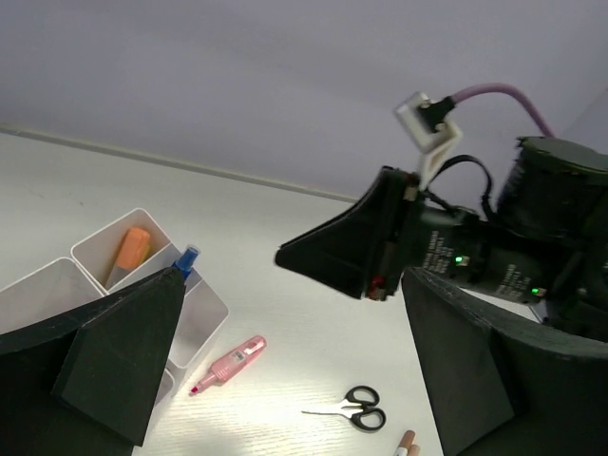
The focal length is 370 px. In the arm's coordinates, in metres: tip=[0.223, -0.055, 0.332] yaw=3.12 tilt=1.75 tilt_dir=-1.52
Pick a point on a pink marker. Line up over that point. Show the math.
Pink marker: pixel (224, 368)
Where the gripper would land: below the picture
Error right in the picture: about 0.029 m
Error up in the picture: about 0.132 m
Picture right, in the arm's axes = (cos(yaw), sin(yaw)) = (cos(3.12), sin(3.12)) = (-1.000, 0.022)
Picture up, in the arm's axes = (-sin(yaw), cos(yaw)) = (-0.022, -1.000)
Move = error right * picture right + error up * picture up = 0.029 * (-1.000, 0.022) + 0.132 * (-0.022, -1.000) = (-0.032, -0.131) m
New position = tip + move = (0.223, -0.055) + (-0.032, -0.131) = (0.191, -0.186) m
Distance to move = sqrt((-0.032)^2 + (-0.131)^2) = 0.135 m
Lined up before moving (within 0.02 m)? 0.135 >= 0.02, so no
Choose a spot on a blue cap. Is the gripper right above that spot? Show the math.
Blue cap: pixel (186, 260)
Where the gripper would land: below the picture
Error right in the picture: about -0.048 m
Error up in the picture: about 0.184 m
Picture right, in the arm's axes = (cos(yaw), sin(yaw)) = (cos(3.12), sin(3.12)) = (-1.000, 0.022)
Picture up, in the arm's axes = (-sin(yaw), cos(yaw)) = (-0.022, -1.000)
Move = error right * picture right + error up * picture up = -0.048 * (-1.000, 0.022) + 0.184 * (-0.022, -1.000) = (0.044, -0.185) m
New position = tip + move = (0.223, -0.055) + (0.044, -0.185) = (0.267, -0.240) m
Distance to move = sqrt(0.044^2 + (-0.185)^2) = 0.190 m
Lined up (within 0.02 m)? 0.190 >= 0.02, so no
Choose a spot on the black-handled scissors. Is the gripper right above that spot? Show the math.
Black-handled scissors: pixel (357, 408)
Where the gripper would land: below the picture
Error right in the picture: about 0.213 m
Error up in the picture: about 0.120 m
Picture right, in the arm's axes = (cos(yaw), sin(yaw)) = (cos(3.12), sin(3.12)) = (-1.000, 0.022)
Picture up, in the arm's axes = (-sin(yaw), cos(yaw)) = (-0.022, -1.000)
Move = error right * picture right + error up * picture up = 0.213 * (-1.000, 0.022) + 0.120 * (-0.022, -1.000) = (-0.216, -0.115) m
New position = tip + move = (0.223, -0.055) + (-0.216, -0.115) = (0.007, -0.170) m
Distance to move = sqrt((-0.216)^2 + (-0.115)^2) = 0.245 m
Lined up (within 0.02 m)? 0.245 >= 0.02, so no
